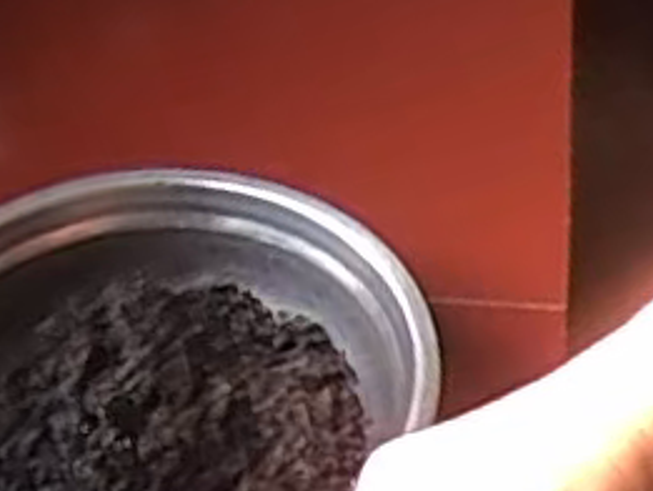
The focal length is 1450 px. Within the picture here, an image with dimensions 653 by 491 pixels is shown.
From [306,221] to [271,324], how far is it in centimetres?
5.0

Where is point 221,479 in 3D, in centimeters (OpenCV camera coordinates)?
(-4.3, 9.5, 59.0)

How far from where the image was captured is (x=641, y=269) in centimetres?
206.5

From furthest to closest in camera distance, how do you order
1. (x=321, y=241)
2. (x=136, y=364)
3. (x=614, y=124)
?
(x=614, y=124) → (x=321, y=241) → (x=136, y=364)

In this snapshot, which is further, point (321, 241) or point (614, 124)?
point (614, 124)

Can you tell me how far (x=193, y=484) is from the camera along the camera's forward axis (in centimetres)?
58.6

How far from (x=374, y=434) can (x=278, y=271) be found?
0.095 m

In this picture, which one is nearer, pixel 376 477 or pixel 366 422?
pixel 376 477

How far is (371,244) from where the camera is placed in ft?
2.107

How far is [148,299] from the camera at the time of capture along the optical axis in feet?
2.054

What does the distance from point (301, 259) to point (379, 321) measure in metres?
0.057

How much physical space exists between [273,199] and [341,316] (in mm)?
63

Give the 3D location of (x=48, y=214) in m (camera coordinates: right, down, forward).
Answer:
(-0.129, -0.014, 0.672)

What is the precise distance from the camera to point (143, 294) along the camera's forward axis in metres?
0.627

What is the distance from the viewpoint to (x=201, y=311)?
2.127 feet

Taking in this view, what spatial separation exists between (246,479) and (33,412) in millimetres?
95

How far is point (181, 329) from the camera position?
0.621 meters

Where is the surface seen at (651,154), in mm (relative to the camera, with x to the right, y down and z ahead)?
(467, -131, 2076)

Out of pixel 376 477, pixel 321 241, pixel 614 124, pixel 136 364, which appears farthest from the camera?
pixel 614 124

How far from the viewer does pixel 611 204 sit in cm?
209.4

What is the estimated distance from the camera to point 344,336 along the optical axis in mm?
665

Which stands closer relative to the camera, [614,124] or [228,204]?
[228,204]

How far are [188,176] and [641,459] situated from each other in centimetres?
35.4
